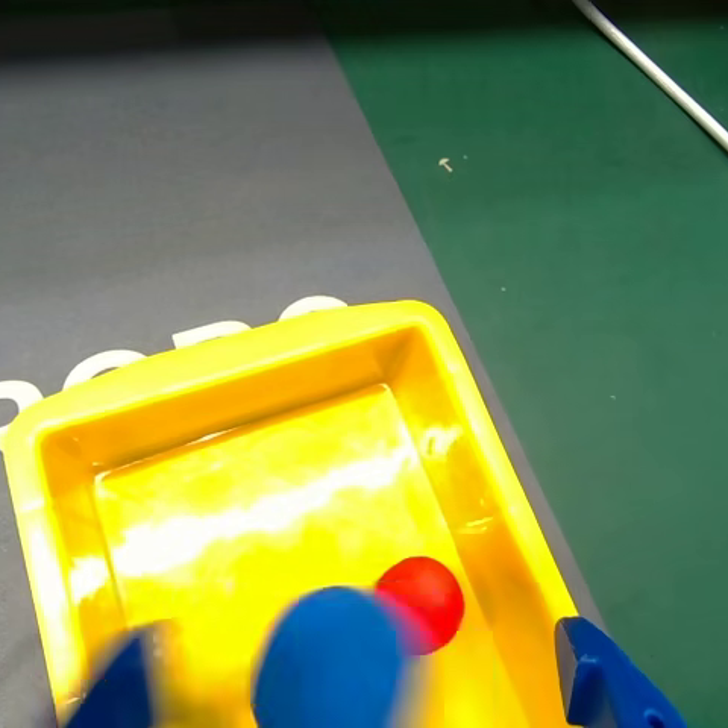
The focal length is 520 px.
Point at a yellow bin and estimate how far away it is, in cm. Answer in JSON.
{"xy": [229, 476], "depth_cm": 22.5}
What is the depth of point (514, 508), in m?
0.190
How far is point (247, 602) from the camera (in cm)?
20.9
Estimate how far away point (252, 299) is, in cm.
26.2
